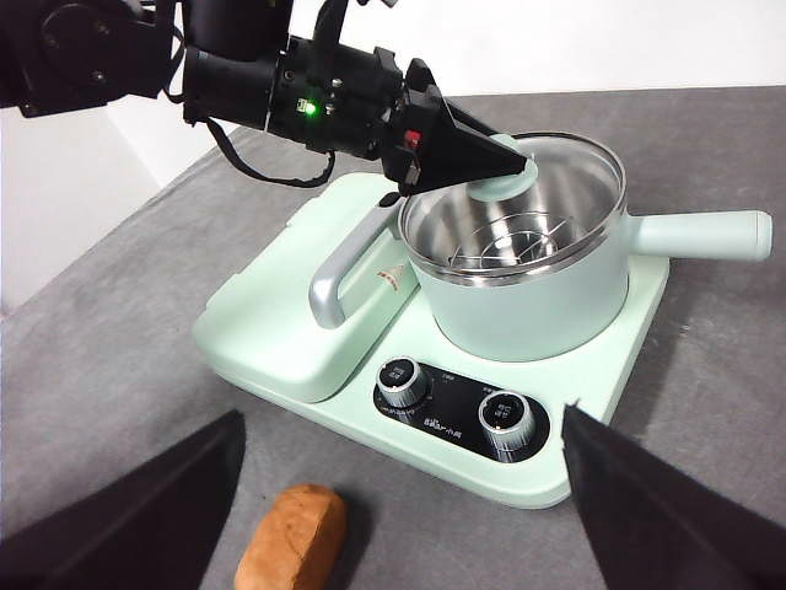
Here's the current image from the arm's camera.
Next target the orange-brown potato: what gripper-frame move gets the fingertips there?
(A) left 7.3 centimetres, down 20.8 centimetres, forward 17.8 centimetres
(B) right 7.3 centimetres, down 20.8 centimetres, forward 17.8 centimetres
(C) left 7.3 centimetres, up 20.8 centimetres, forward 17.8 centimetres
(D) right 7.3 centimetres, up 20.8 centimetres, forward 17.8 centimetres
A

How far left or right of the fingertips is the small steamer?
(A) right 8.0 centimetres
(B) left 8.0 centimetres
A

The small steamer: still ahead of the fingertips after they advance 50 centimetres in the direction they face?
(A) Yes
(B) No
B

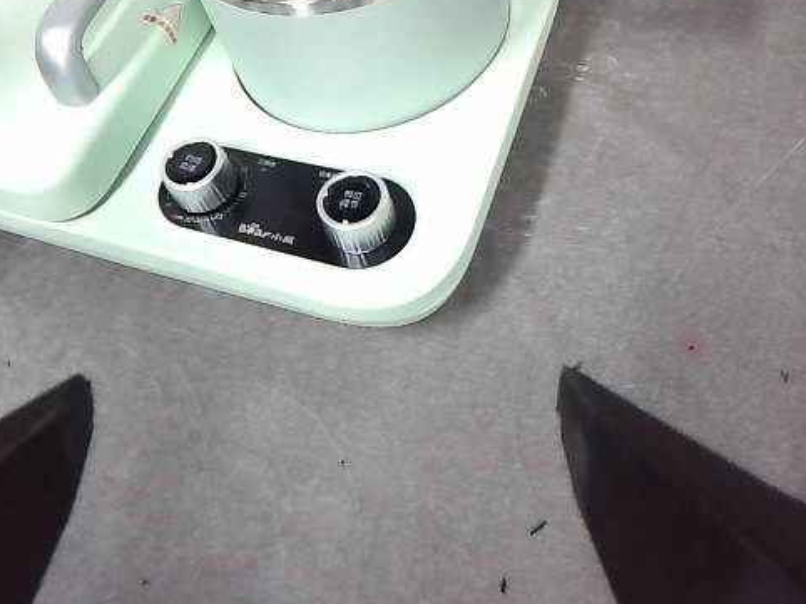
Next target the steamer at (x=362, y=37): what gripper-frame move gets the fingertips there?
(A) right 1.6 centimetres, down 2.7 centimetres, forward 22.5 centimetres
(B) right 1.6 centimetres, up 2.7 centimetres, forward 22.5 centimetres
B

